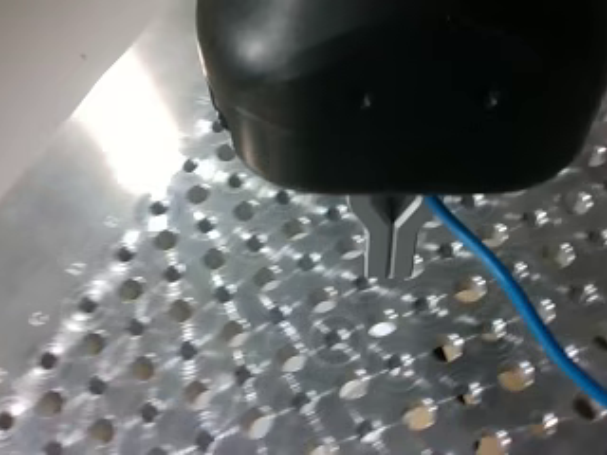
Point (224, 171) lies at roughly 0.213 meters from the camera.
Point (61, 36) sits 0.274 meters from the camera.
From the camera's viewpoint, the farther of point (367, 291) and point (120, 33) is point (120, 33).
